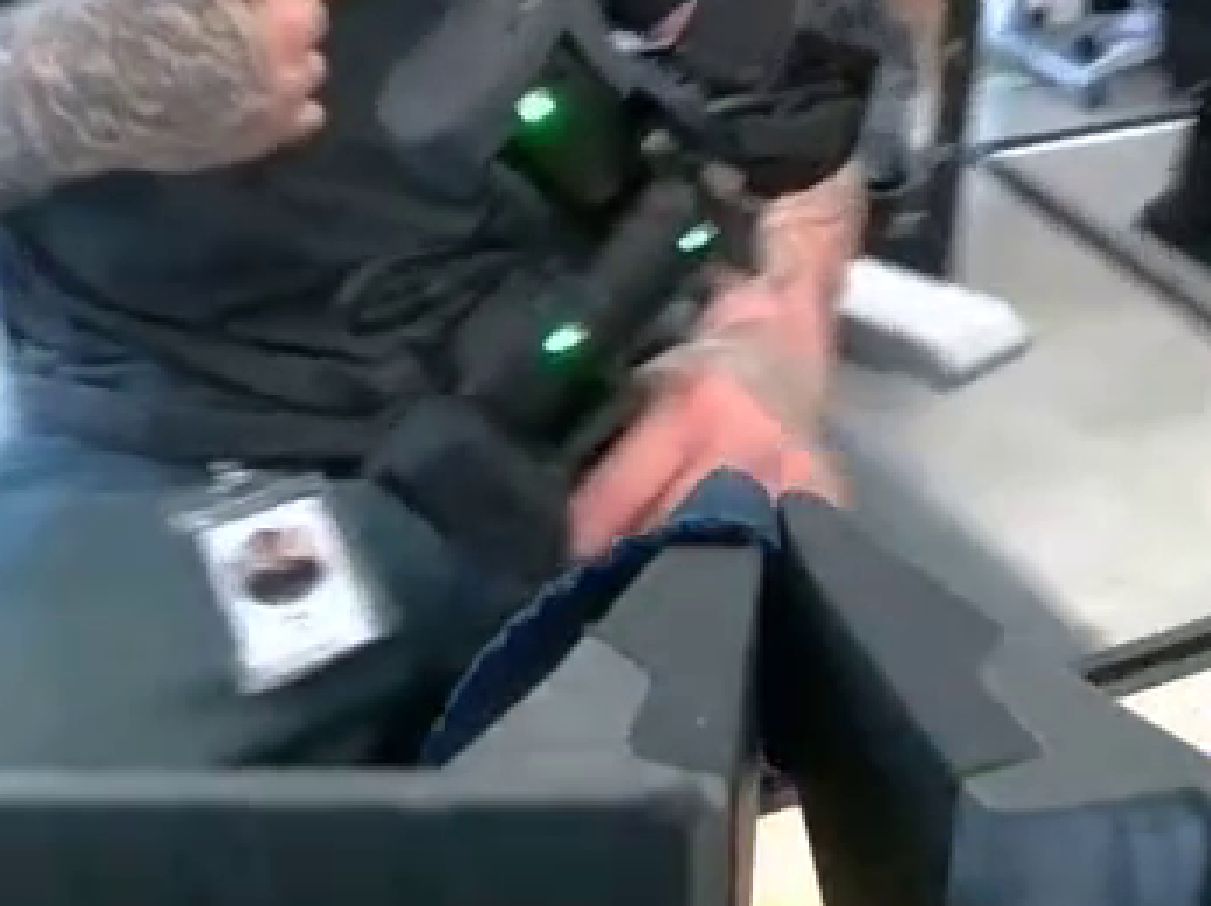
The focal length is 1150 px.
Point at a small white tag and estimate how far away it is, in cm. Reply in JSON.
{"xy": [299, 603], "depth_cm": 46.6}
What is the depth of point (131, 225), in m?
0.490
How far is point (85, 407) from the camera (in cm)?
54.3
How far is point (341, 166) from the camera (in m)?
0.492
